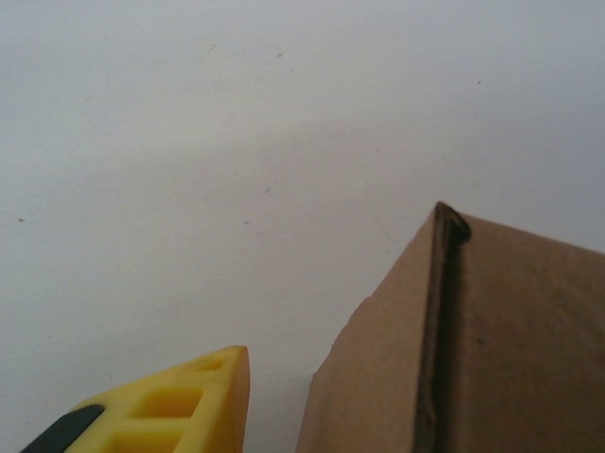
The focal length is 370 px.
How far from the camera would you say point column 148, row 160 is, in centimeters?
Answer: 16.0 cm
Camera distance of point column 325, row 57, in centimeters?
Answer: 21.2 cm
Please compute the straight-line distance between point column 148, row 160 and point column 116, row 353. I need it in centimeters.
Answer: 8.1 cm
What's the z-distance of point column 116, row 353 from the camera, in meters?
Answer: 0.119 m
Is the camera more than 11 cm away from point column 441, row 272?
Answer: No
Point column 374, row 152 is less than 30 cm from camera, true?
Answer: Yes
